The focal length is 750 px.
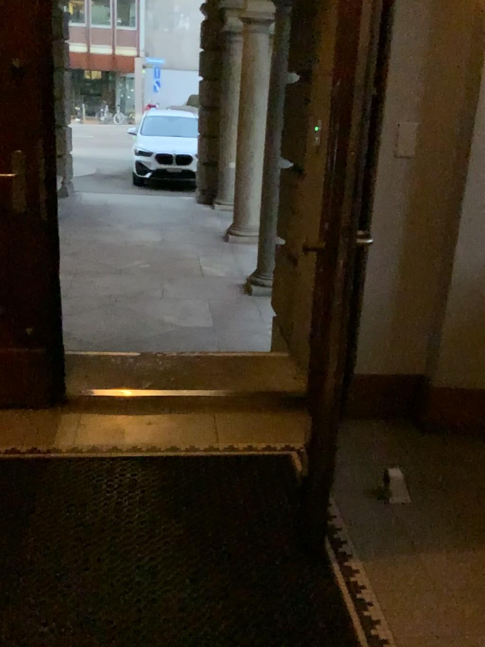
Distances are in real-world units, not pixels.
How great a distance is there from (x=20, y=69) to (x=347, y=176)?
1.46 metres

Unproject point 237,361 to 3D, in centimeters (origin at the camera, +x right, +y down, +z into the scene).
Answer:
(-3, 20, 398)

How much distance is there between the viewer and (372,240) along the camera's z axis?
3.28 meters

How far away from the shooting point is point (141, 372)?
3800 millimetres

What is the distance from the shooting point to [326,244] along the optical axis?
2.24 metres

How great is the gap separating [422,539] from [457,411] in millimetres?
942

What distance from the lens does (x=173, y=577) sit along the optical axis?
229cm

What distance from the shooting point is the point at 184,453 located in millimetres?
3085

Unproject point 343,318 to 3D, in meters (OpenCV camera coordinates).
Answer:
(0.30, -0.01, 2.24)

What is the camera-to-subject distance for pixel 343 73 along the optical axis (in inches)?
94.2

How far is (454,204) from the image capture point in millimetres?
3246

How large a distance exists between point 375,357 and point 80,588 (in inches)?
69.6

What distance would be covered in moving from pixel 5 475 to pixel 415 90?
2.22 meters

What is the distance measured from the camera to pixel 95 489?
279cm

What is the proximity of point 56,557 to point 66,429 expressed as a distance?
3.07 feet

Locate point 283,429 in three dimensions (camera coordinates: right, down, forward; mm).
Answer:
(183, 469, 3334)

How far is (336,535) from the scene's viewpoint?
2.48 m
